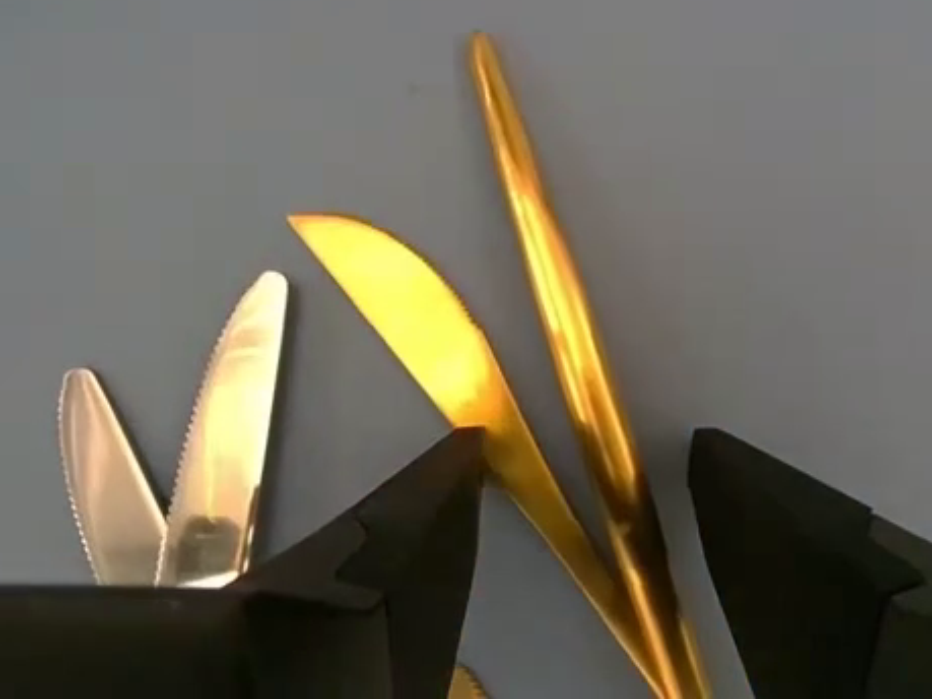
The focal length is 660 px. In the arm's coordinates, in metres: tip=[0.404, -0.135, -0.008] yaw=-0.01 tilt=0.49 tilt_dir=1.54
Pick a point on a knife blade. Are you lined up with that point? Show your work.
Knife blade: at (401, 320)
Where the gripper would land: (584, 454)
Gap right in the image: about -0.030 m
Gap up in the image: about 0.023 m
Image right, in the arm's axes = (cos(yaw), sin(yaw)) = (cos(-0.01), sin(-0.01)) = (1.000, -0.010)
Image up, in the arm's axes = (-sin(yaw), cos(yaw)) = (0.010, 1.000)
Move = gap right * image right + gap up * image up = -0.030 * (1.000, -0.010) + 0.023 * (0.010, 1.000) = (-0.030, 0.023) m
Target = tip + move = (0.404, -0.135) + (-0.030, 0.023) = (0.374, -0.112) m
Length of the move = sqrt((-0.030)^2 + 0.023^2) = 0.038 m
Lined up (within 0.02 m)? 0.038 >= 0.02, so no
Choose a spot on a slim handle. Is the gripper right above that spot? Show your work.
Slim handle: at (559, 313)
Where the gripper would land: (584, 454)
Gap right in the image: about -0.004 m
Gap up in the image: about 0.023 m
Image right, in the arm's axes = (cos(yaw), sin(yaw)) = (cos(-0.01), sin(-0.01)) = (1.000, -0.010)
Image up, in the arm's axes = (-sin(yaw), cos(yaw)) = (0.010, 1.000)
Move = gap right * image right + gap up * image up = -0.004 * (1.000, -0.010) + 0.023 * (0.010, 1.000) = (-0.004, 0.023) m
Target = tip + move = (0.404, -0.135) + (-0.004, 0.023) = (0.400, -0.112) m
Length of the move = sqrt((-0.004)^2 + 0.023^2) = 0.023 m
Lined up (within 0.02 m)? 0.023 >= 0.02, so no
